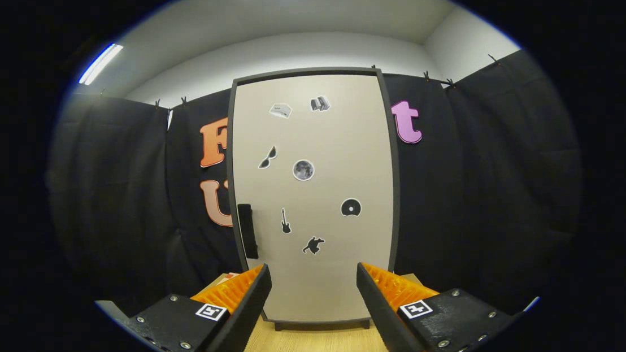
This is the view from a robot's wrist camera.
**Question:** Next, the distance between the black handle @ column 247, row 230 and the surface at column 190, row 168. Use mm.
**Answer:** 908

